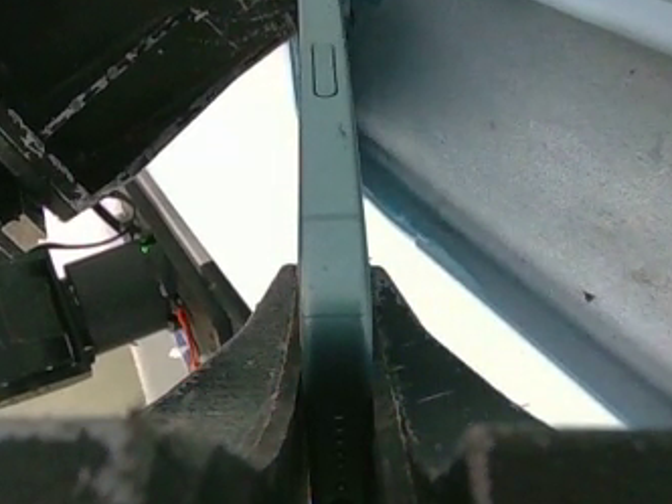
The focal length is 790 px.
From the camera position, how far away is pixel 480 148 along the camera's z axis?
17.4cm

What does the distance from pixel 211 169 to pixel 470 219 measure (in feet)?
0.676

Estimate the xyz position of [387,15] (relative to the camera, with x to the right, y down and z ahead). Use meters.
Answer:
(0.012, -0.057, 0.187)

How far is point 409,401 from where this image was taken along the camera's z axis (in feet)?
0.274

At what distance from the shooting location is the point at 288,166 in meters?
0.282

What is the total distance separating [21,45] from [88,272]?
329 millimetres

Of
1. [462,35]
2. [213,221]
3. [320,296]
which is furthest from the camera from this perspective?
[213,221]

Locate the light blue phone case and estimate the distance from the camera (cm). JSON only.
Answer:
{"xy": [579, 164], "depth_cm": 14.8}

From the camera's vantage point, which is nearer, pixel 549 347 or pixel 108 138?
pixel 549 347

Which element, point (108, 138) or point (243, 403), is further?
point (108, 138)

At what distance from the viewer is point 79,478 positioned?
1.34 inches

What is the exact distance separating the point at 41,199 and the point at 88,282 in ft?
1.001

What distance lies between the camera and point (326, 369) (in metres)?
0.099

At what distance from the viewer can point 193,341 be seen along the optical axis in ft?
1.669

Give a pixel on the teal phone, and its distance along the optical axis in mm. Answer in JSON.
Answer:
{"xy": [332, 205], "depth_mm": 122}

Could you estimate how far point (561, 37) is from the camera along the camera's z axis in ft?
0.459

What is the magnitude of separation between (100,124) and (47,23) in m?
0.028

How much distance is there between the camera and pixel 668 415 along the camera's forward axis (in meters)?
0.149

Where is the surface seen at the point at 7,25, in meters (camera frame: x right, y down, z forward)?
(-0.074, -0.051, 0.175)
